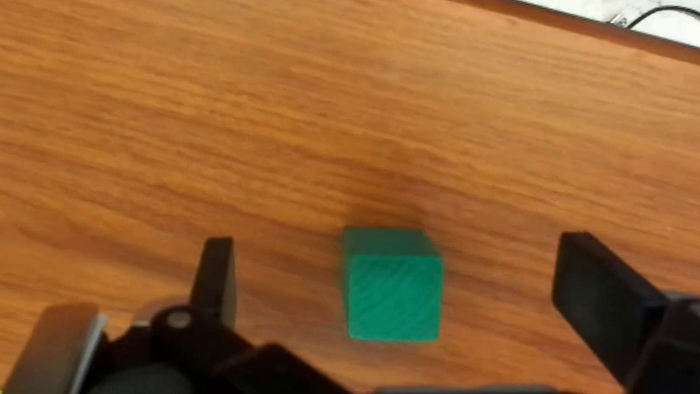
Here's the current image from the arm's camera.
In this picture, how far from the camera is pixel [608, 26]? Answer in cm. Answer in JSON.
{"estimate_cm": 22.0}
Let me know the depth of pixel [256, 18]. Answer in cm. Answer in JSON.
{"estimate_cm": 20.2}
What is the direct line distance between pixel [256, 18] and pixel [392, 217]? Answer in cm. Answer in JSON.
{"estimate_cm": 8.6}
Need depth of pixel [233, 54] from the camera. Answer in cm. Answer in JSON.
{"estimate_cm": 20.5}
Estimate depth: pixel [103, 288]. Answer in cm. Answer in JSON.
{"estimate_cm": 22.2}
